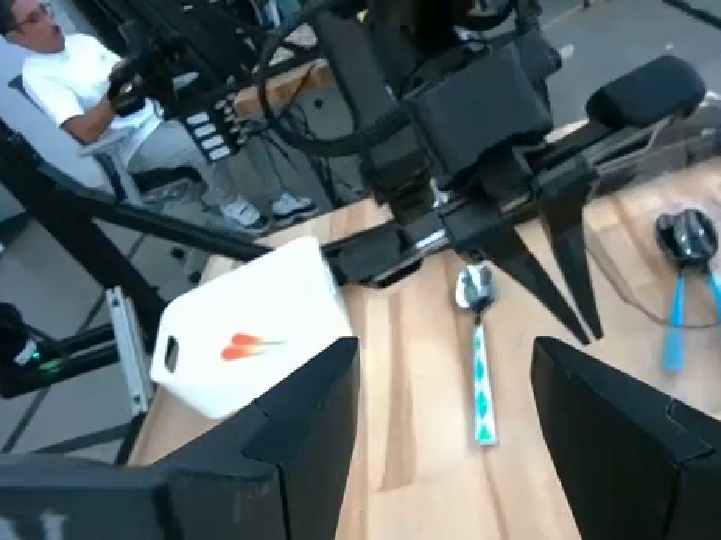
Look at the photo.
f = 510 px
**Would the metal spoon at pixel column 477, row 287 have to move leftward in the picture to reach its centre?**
yes

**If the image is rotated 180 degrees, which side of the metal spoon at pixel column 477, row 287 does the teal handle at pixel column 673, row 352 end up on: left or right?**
left

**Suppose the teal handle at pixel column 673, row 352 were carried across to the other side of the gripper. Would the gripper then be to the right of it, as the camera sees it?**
yes

